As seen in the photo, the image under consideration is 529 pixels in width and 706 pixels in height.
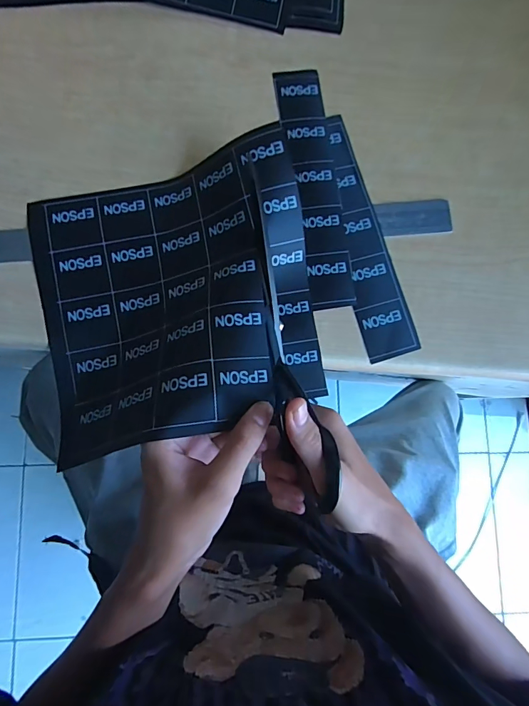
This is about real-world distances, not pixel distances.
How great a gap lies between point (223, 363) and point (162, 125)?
21.6 cm

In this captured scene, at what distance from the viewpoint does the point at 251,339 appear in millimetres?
269

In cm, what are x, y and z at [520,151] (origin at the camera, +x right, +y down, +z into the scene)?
(22.0, -17.3, 34.1)

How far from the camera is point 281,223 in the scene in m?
0.293

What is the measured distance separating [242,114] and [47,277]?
20.9 cm

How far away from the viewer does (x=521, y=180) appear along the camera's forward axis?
1.113ft

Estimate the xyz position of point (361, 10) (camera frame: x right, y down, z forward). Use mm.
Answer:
(86, -306, 353)

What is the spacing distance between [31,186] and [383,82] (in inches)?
12.19

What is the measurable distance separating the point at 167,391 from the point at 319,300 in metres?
0.139

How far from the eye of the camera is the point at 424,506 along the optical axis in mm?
504

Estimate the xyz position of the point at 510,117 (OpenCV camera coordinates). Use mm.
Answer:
(215, -206, 346)

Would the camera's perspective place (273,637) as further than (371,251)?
No

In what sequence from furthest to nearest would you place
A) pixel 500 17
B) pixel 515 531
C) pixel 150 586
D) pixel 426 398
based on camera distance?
pixel 515 531 > pixel 426 398 > pixel 500 17 > pixel 150 586

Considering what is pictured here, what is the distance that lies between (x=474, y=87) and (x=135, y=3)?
305 millimetres

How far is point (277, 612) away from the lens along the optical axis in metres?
0.301

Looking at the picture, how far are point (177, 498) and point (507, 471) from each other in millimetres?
1097

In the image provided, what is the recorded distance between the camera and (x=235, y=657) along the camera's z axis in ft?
0.838

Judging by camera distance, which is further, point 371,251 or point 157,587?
point 371,251

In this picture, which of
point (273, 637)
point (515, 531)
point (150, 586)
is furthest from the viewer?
point (515, 531)

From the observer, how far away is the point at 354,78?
0.346 meters

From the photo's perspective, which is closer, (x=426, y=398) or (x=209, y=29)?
(x=209, y=29)

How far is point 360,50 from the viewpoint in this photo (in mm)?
350

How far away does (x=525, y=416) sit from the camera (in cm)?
107.4
